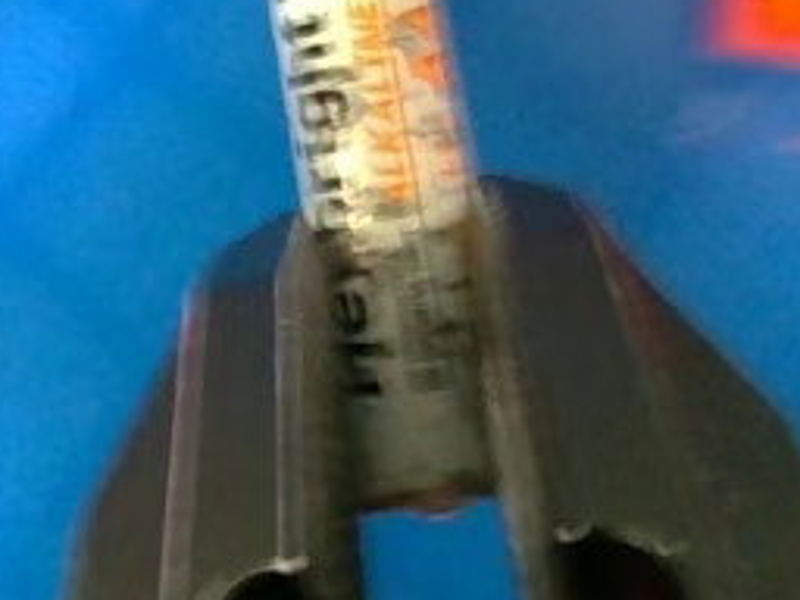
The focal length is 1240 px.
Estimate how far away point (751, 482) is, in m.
0.067
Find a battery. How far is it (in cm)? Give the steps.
Location: (357, 7)
Edge pixels: (311, 228), (472, 202)
Apparent size = sqrt((472 - 311)^2 + (228 - 202)^2) = 163 px
True size: about 1.3 cm
Distance from the camera = focal length * true size / apparent size = 1240 * 1.3 / 163 = 9.9 cm
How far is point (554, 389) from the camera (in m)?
0.072
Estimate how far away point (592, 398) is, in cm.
7.2
